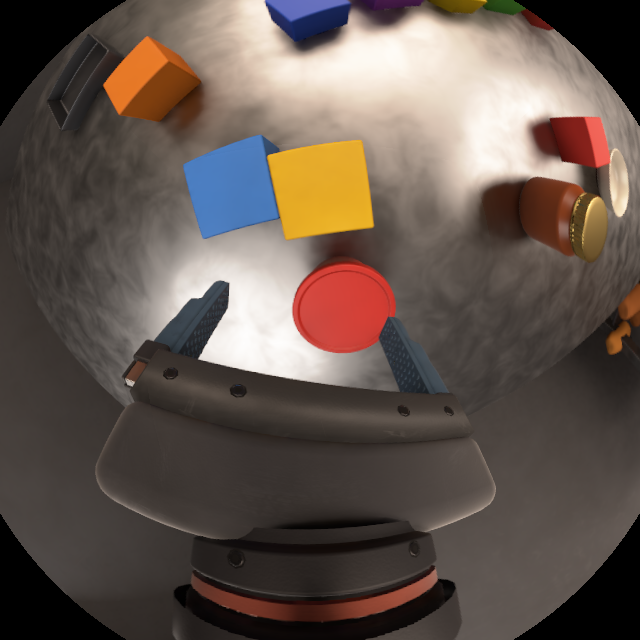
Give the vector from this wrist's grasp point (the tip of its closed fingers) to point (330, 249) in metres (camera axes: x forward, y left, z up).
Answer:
(0.070, -0.018, 0.066)

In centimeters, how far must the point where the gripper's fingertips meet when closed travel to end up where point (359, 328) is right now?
7.5

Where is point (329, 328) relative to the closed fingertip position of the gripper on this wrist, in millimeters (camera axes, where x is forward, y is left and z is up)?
(59, -16, -14)

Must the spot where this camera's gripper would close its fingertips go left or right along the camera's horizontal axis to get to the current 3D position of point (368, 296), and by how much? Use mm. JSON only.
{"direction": "right", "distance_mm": 50}

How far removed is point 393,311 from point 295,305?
0.09 m

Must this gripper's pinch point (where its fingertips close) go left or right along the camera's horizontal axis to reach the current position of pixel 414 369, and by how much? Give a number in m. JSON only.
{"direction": "right", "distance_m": 0.058}

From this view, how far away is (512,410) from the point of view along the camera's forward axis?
42.11 inches

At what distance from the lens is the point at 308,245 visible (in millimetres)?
220

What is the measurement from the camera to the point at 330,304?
0.20m

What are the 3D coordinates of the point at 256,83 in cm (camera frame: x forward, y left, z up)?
(12.2, 6.0, 22.4)

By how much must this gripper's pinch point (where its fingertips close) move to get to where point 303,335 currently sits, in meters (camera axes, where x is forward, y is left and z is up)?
(0.062, 0.008, -0.021)

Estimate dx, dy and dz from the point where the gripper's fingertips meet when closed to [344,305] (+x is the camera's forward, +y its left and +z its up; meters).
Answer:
(0.045, -0.029, 0.007)

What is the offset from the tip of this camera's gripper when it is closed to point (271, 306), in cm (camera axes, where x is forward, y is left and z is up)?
(10.8, 5.0, 1.0)

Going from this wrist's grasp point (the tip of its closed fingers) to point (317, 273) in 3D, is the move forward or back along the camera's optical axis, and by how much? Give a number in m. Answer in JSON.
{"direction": "forward", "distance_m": 0.027}

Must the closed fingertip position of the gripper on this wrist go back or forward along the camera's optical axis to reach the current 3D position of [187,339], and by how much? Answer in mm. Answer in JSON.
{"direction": "back", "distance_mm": 68}

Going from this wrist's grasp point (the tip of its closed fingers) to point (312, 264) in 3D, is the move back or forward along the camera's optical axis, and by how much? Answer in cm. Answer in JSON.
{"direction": "forward", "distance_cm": 7.9}

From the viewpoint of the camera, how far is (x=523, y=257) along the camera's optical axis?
20.8cm

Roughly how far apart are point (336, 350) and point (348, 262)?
3.55 inches

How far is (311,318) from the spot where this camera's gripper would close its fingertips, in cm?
5.3

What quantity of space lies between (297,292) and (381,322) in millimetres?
83
